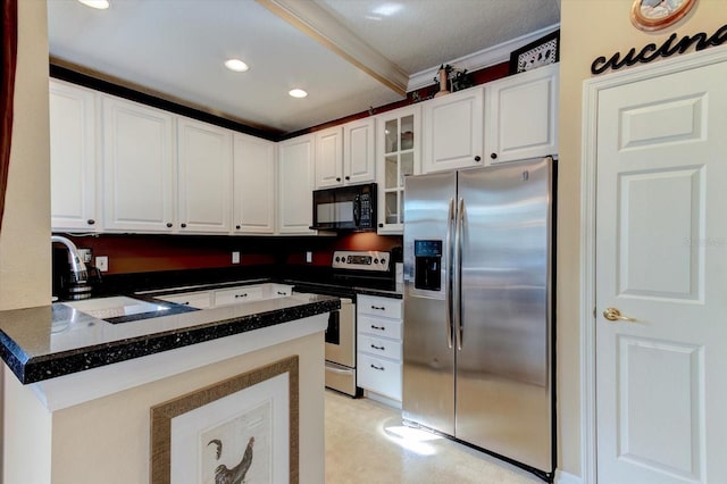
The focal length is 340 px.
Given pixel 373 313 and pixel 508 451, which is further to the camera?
pixel 373 313

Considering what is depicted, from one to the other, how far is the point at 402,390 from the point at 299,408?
1628mm

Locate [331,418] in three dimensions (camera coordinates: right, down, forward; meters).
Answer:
(-0.24, 1.30, 2.54)

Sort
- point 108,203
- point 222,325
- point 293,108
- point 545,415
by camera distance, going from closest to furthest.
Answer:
point 222,325, point 545,415, point 108,203, point 293,108

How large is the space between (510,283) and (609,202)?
631 mm

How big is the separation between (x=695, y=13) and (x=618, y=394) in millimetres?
1768

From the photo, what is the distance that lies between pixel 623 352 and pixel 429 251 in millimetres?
1133

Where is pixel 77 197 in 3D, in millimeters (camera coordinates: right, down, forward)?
(-1966, -309, 2371)

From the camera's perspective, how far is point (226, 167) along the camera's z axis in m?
3.26

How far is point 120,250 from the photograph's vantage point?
290 cm

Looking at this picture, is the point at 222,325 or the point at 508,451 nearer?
the point at 222,325

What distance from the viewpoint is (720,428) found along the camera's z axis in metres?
1.47

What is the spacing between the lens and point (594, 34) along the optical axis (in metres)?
1.74

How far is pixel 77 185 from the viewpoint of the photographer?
2371 millimetres

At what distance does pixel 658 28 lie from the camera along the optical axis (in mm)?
1578

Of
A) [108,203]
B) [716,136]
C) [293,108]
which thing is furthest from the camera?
[293,108]

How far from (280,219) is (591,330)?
9.52 feet

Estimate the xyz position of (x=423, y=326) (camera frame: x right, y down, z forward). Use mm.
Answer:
(405, 575, 2340)

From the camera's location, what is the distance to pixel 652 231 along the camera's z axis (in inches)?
63.6

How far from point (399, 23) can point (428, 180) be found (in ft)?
3.24

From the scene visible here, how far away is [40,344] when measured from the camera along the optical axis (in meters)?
0.61

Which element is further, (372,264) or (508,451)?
(372,264)

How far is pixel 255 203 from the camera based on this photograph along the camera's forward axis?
11.5 feet
